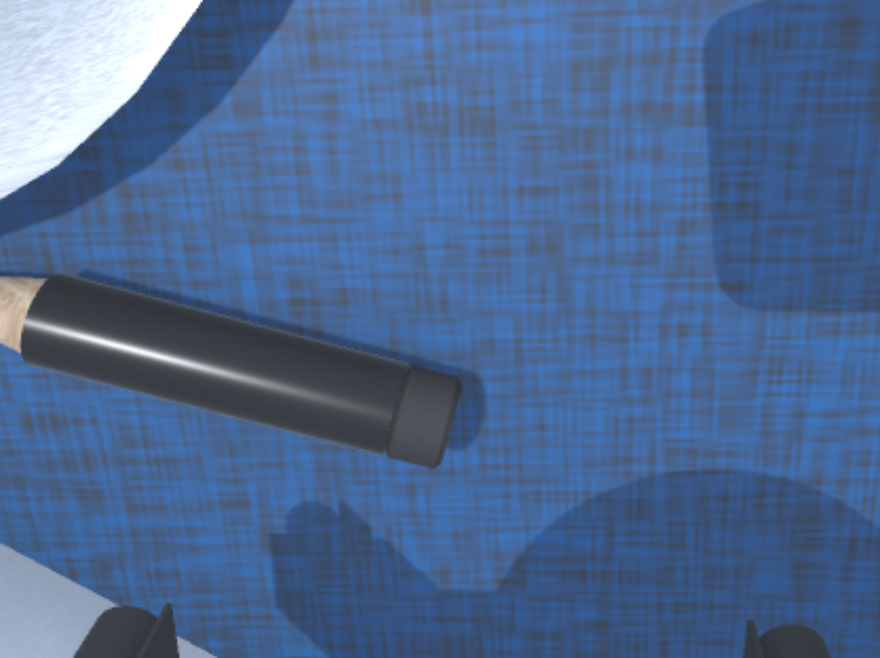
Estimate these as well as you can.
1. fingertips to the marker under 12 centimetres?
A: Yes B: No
A
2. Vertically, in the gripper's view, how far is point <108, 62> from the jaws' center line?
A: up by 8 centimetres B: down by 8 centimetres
A
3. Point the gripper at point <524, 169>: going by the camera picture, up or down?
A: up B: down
A
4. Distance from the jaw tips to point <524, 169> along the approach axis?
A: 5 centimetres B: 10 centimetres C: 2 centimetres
A
